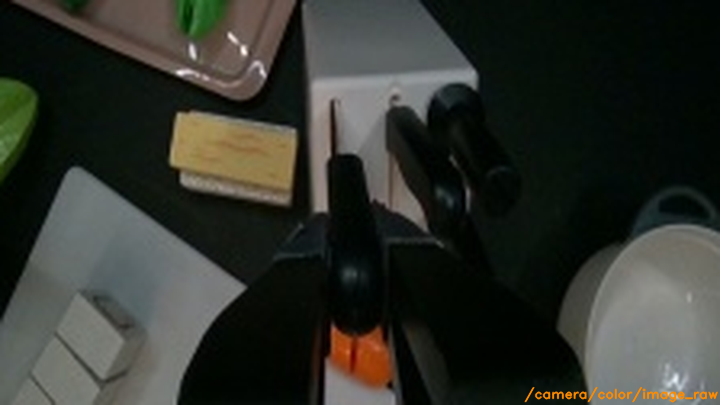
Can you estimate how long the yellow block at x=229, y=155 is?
76 mm

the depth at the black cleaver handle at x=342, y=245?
117 mm

